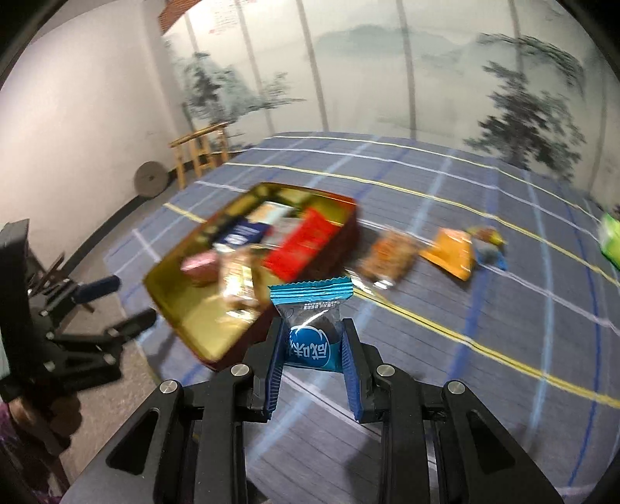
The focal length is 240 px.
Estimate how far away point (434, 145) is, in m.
0.49
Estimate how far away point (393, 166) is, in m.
0.43
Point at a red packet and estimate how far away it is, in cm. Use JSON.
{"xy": [285, 261], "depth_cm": 24.5}
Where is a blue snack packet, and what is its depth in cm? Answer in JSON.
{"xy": [309, 307], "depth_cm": 11.4}
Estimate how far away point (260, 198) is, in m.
0.36
